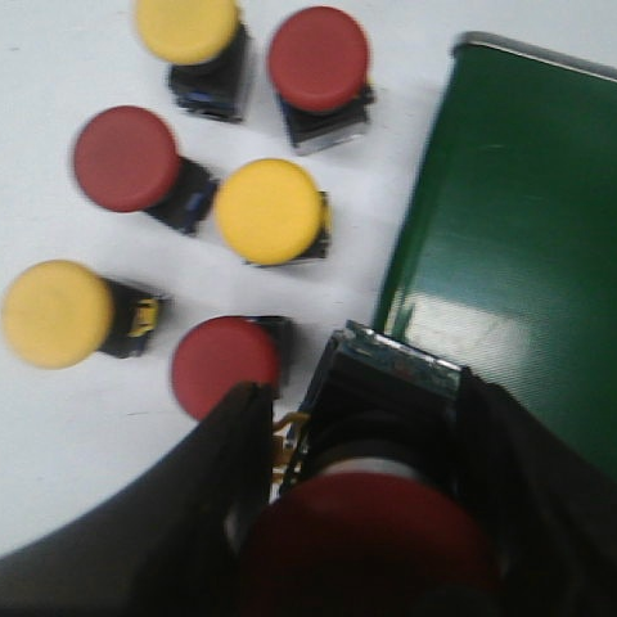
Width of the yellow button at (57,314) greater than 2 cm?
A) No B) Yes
B)
